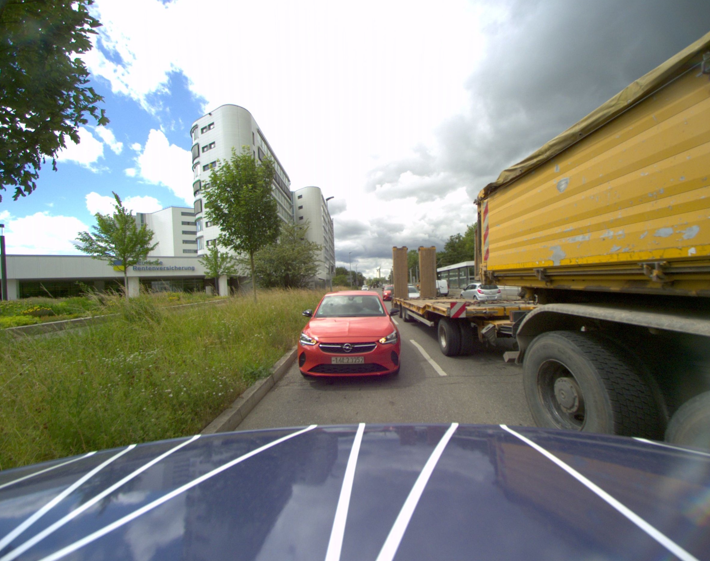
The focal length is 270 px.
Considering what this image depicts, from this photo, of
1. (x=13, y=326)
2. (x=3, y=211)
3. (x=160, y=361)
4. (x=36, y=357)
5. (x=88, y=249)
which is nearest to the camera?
(x=3, y=211)

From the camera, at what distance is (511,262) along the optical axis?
9.02ft

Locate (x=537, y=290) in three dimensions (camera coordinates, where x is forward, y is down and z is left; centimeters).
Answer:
(237, 9, -162)

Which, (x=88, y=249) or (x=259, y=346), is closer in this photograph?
(x=259, y=346)

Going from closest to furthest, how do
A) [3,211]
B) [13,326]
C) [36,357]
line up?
1. [3,211]
2. [36,357]
3. [13,326]

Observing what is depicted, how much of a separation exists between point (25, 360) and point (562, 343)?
8.62 metres

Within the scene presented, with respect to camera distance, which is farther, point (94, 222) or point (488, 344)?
point (94, 222)

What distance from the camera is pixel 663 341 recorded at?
5.29ft

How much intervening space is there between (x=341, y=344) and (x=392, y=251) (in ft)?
35.0

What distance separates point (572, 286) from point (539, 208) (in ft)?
2.32

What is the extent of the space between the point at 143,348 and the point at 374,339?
4.52m

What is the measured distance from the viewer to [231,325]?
23.4 feet

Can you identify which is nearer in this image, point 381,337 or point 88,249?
point 381,337

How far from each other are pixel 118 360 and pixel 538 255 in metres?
6.77

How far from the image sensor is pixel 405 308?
400 inches

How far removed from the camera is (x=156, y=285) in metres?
40.7

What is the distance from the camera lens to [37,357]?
16.5 ft

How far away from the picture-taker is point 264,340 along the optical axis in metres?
6.56

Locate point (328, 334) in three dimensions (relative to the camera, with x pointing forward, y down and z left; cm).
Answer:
(450, 88, 42)

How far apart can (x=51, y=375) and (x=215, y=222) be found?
7645 millimetres

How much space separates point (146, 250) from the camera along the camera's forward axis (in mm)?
16249

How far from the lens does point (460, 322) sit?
196 inches

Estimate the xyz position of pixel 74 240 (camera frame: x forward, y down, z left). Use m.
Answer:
(14.96, -2.05, 14.69)
